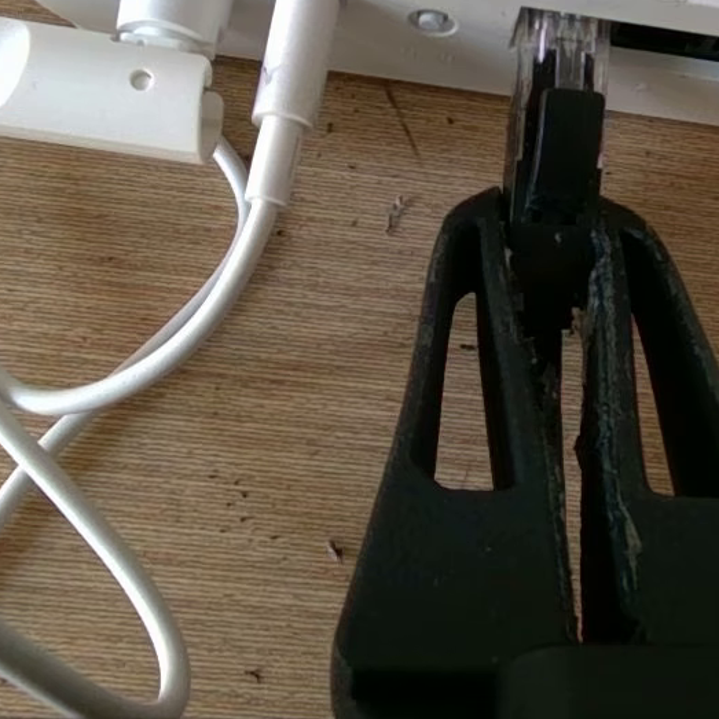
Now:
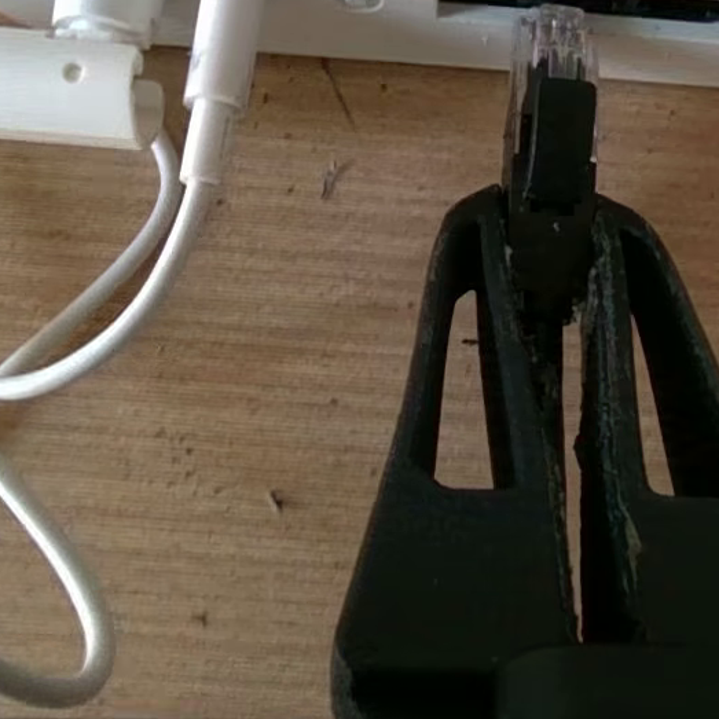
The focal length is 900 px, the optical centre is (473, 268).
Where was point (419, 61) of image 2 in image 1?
[486, 96]
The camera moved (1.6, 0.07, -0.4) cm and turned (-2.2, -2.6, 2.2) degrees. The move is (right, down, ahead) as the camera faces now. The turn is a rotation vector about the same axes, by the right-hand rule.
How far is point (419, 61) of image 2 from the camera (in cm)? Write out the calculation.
Match in image 1: (486, 96)
Lens distortion: small
With the camera's turn undone = (486, 96) rotated by (2.2, 2.6, -2.2) degrees = (520, 58)
Parallax in x = 520 - 419 = 101 px
Pixels from centre = 520 - 473 = 47 px
Depth = (focal length × move right - pixels from centre × move ahead) / parallax = (900 × 1.6 - 47 × (-0.4)) / 101 = (1440 - (-18.8)) / 101 = 1458.8 / 101 = 14.4 cm
